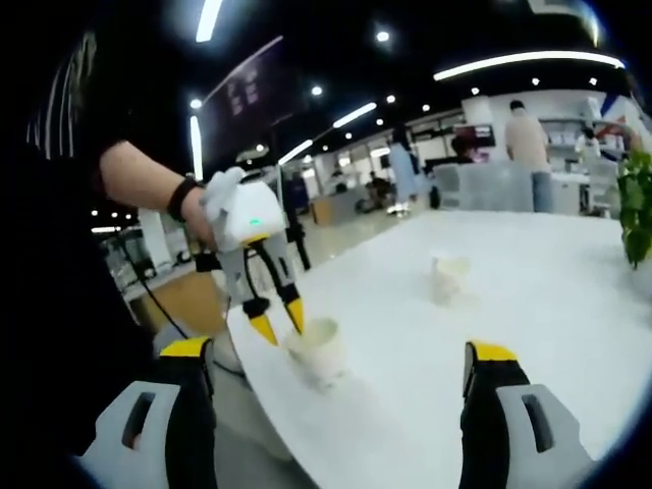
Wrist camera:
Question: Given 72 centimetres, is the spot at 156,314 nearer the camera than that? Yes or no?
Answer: No.

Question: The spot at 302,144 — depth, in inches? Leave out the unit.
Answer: 206.3

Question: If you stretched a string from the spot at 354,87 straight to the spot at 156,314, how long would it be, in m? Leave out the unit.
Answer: 4.631

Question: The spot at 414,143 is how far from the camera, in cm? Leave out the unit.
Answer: 489.4

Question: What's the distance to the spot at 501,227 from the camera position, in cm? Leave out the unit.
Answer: 68.1

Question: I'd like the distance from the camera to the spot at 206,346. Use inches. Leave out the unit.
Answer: 3.4

